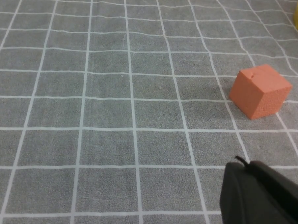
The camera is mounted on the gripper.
**Question:** Estimate the distance between the camera and the orange cube near (260, 91).
**Answer:** 26.6 cm.

**Question:** What would you say the width of the orange cube near (260, 91) is?
**Answer:** 5.5 cm.

